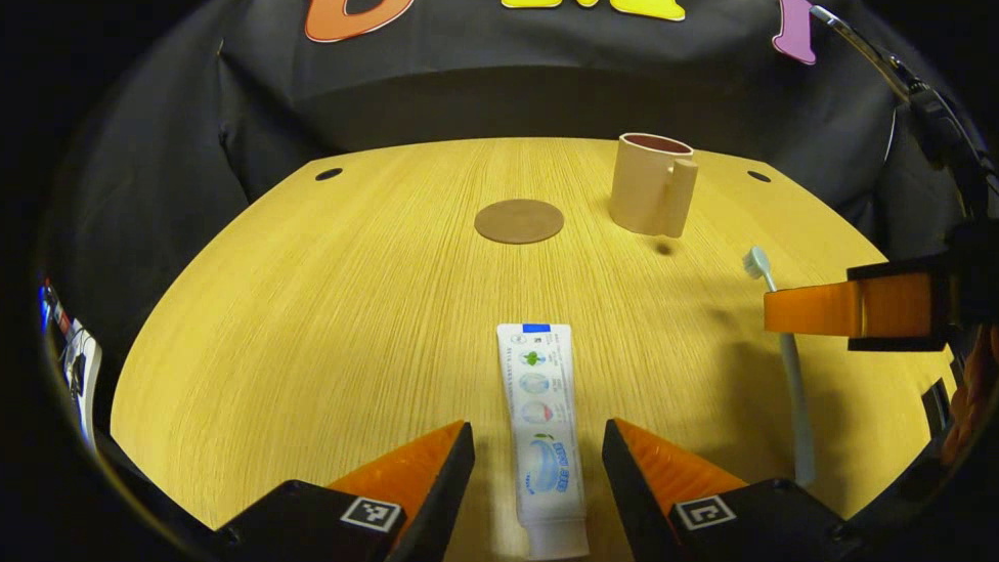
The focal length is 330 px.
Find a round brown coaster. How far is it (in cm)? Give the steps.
Position in the image: (520, 220)
Opposite edges: (475, 221), (563, 221)
Apparent size = 563 - 475 = 88 px
True size: about 8.8 cm
Distance = focal length * true size / apparent size = 330 * 8.8 / 88 = 33.0 cm
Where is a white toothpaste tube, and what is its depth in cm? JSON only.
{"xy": [533, 345], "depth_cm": 19.4}
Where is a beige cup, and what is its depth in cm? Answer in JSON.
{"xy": [656, 171], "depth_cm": 25.6}
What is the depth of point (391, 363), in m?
0.194
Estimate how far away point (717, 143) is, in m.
0.558
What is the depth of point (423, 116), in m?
0.497
